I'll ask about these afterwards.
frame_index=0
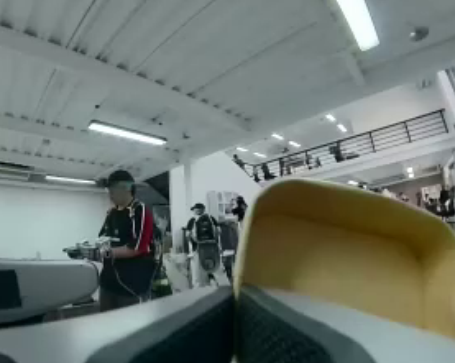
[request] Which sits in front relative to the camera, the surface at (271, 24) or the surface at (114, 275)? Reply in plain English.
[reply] Between the surface at (271, 24) and the surface at (114, 275), the one more in the foreground is the surface at (114, 275).
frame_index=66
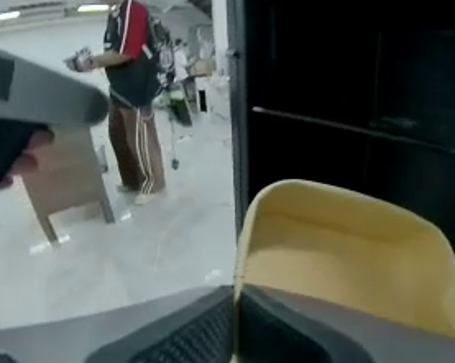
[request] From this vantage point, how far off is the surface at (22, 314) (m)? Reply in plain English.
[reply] From the viewpoint of this photo, the surface at (22, 314) is 0.89 m away.
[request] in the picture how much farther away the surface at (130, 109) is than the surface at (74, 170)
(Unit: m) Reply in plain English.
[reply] Depth-wise, the surface at (130, 109) exceeds the surface at (74, 170) by 0.24 m.
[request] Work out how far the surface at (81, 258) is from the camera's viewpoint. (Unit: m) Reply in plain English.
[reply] The estimated depth of the surface at (81, 258) from the camera is 1.24 m.
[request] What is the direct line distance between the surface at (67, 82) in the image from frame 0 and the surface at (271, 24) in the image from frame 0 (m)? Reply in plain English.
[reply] A straight line from the surface at (67, 82) in the image from frame 0 to the surface at (271, 24) in the image from frame 0 would be 2.26 m long.
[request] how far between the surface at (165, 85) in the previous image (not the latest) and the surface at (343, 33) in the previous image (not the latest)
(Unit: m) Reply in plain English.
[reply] The surface at (165, 85) in the previous image (not the latest) and the surface at (343, 33) in the previous image (not the latest) are 2.00 m apart.
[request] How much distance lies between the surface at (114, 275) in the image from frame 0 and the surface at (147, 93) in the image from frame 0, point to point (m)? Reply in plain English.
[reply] distance from the surface at (114, 275) in the image from frame 0 to the surface at (147, 93) in the image from frame 0 is roughly 1.92 m
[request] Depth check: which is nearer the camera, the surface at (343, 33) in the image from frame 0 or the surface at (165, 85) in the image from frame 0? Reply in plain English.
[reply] The nearer to the camera, of the surface at (343, 33) in the image from frame 0 and the surface at (165, 85) in the image from frame 0, is the surface at (343, 33) in the image from frame 0.
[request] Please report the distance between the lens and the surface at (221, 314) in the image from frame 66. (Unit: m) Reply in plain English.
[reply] From the lens, the surface at (221, 314) in the image from frame 66 is about 0.09 m away.
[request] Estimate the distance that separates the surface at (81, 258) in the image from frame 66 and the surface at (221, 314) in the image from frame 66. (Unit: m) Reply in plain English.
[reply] The distance separating the surface at (81, 258) in the image from frame 66 and the surface at (221, 314) in the image from frame 66 is roughly 1.44 m.
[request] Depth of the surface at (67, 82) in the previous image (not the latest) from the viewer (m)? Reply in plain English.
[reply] The range from the camera to the surface at (67, 82) in the previous image (not the latest) is 2.39 m.
